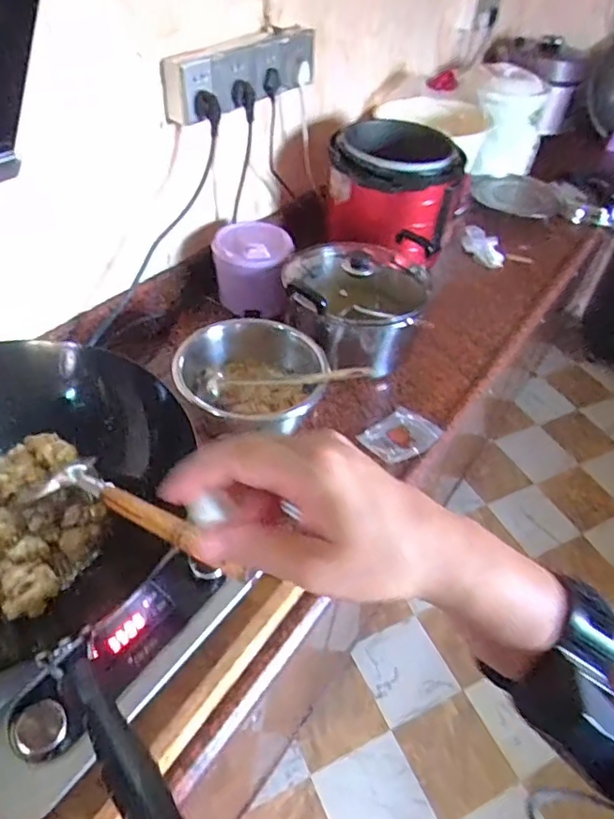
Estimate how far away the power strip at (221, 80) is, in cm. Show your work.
Edges: (162, 95), (314, 53)
Real size ≈ 27.5 cm
Apparent size = √((314 - 162)² + (95 - 53)²) = 158 px
Focal length ≈ 560 px
Depth = focal length · real size / apparent size = 560 · 27.5 / 158 = 97.5 cm
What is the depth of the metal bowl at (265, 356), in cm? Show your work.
Edges: (170, 367), (329, 367)
Real size ≈ 25.2 cm
Apparent size = 329 - 170 = 159 px
Depth = focal length · real size / apparent size = 560 · 25.2 / 159 = 88.8 cm
